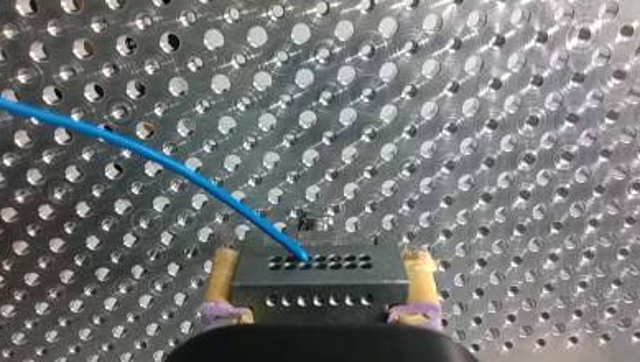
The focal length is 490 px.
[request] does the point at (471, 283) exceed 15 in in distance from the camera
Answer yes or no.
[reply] No
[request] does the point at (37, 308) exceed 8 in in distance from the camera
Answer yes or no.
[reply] Yes
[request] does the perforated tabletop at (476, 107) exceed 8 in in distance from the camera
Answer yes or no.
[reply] Yes
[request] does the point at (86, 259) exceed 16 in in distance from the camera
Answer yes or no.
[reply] No
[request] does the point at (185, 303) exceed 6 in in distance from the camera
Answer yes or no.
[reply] Yes
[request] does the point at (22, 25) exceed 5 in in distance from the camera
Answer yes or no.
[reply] Yes
